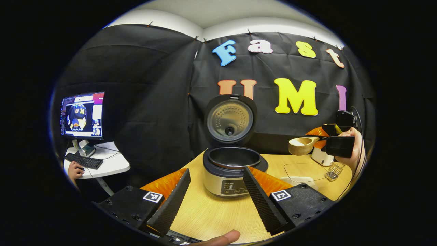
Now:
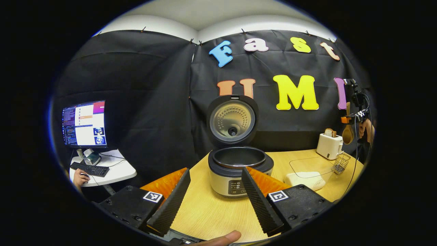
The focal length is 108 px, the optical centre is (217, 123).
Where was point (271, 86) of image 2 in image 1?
[272, 89]
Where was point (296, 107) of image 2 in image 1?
[295, 111]
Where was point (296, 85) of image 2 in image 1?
[297, 89]
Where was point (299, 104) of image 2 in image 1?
[299, 108]
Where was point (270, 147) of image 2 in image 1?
[265, 150]
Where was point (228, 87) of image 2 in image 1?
[229, 87]
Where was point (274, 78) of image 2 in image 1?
[276, 80]
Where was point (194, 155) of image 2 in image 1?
[189, 152]
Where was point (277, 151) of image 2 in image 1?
[272, 153]
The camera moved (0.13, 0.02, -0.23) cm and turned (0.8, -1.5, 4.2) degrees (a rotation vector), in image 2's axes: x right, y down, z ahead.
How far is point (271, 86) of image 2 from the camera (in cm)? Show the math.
Match in image 1: (272, 89)
Lens distortion: too large to triangulate
Depth ≈ 65.6 cm
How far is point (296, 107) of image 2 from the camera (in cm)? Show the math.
Match in image 1: (295, 111)
Lens distortion: too large to triangulate
Depth ≈ 57.2 cm
